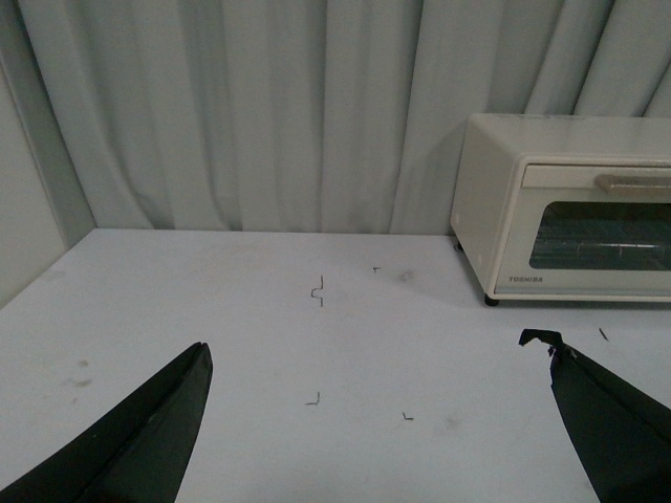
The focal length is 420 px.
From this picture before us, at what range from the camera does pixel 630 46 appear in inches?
21.03

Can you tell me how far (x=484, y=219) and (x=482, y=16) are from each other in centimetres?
25.3

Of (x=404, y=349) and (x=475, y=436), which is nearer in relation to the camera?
(x=475, y=436)

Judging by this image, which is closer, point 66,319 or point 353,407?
point 353,407

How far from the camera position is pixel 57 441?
0.36 meters

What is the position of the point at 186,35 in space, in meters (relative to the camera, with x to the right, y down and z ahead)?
(-0.193, -0.288, 0.537)

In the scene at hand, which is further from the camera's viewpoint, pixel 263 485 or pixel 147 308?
pixel 147 308

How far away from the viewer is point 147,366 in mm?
442

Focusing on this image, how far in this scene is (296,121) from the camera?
59.5 cm

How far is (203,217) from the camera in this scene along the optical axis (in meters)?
0.68

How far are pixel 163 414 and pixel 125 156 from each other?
2.144ft

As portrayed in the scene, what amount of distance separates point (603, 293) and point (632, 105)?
0.899ft

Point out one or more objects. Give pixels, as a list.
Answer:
- oven (566, 204)

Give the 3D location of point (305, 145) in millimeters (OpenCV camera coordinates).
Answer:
(-43, -166, 616)

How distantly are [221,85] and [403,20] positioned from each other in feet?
0.83

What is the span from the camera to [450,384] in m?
0.43

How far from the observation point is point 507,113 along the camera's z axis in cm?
58.6

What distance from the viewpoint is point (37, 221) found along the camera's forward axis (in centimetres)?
57.5
